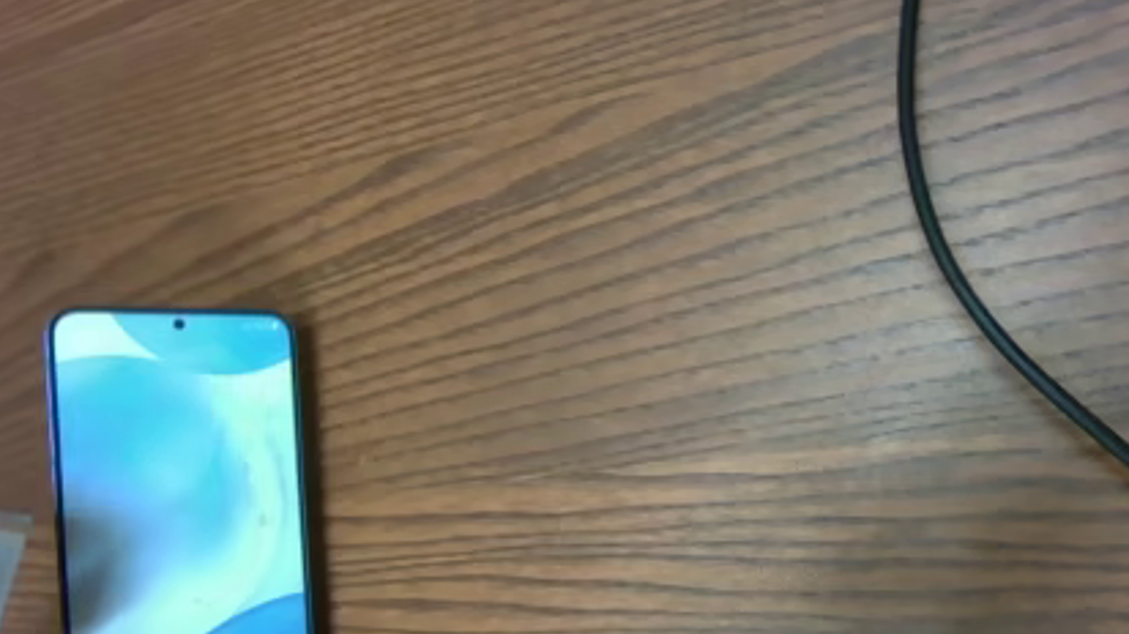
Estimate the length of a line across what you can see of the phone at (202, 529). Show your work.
Physical span: about 8.6 cm
Edges: (59, 538), (305, 524)
Span in pixels = sqrt((305 - 59)^2 + (538 - 524)^2) = 246 px
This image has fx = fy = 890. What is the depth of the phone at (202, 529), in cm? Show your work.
Depth = focal length * physical span / span in pixels = 890 * 8.6 / 246 = 31.1 cm
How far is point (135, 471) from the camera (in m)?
0.316
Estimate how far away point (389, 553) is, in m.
0.323
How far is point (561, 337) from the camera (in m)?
0.299
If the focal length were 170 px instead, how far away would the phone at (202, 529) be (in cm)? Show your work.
Depth = focal length * physical span / span in pixels = 170 * 8.6 / 246 = 5.9 cm
